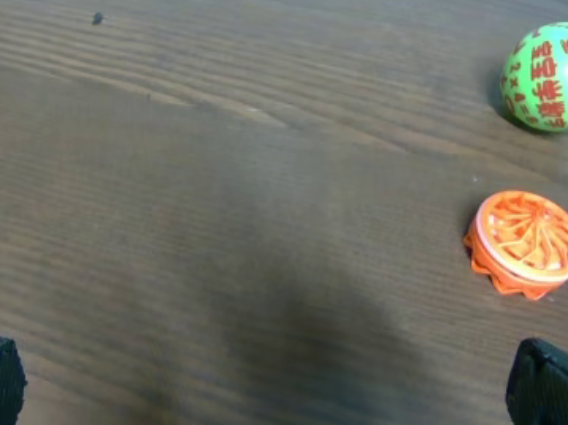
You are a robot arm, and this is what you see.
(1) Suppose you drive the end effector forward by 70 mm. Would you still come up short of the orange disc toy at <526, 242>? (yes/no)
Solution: Yes.
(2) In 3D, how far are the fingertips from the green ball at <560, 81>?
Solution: 278 mm.
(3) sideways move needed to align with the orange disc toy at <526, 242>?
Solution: Right by 128 mm.
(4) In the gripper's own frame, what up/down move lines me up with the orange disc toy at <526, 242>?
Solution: Down by 58 mm.
